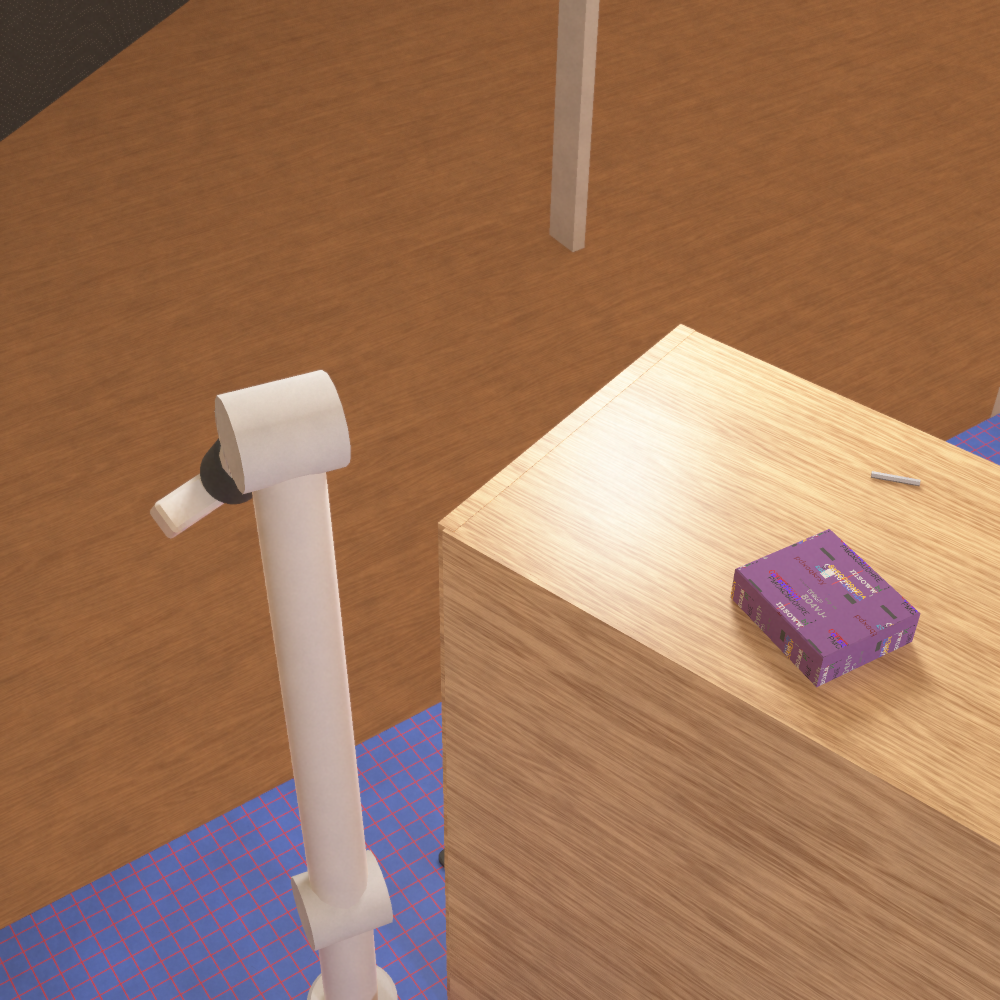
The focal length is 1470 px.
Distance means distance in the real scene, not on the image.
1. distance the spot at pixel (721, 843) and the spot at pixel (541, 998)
around 37.0 cm
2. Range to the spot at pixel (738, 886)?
around 97.6 cm
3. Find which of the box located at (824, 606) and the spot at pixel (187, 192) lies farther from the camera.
the spot at pixel (187, 192)
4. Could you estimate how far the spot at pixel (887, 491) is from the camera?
around 101.0 cm
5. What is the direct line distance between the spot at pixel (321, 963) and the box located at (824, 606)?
around 65.2 cm
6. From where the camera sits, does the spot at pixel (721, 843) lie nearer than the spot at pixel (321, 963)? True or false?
true
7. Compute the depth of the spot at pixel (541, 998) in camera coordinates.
around 125.4 cm
